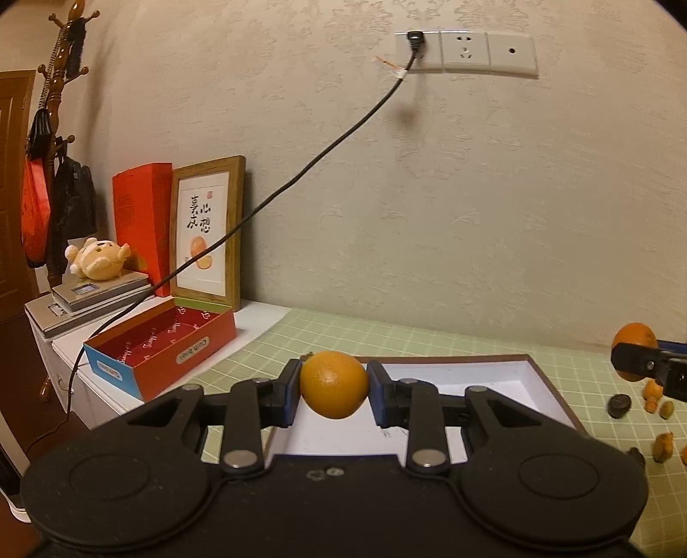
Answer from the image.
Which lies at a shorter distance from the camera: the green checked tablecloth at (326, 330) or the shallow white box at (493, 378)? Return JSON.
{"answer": "shallow white box"}
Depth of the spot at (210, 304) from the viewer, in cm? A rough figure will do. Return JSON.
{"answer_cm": 58}
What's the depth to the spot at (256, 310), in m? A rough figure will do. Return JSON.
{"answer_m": 0.70}
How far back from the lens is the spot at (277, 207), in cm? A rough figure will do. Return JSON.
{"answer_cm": 67}
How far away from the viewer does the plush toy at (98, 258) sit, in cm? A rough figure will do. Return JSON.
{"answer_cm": 68}
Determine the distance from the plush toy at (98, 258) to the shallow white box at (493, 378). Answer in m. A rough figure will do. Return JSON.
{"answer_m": 0.93}
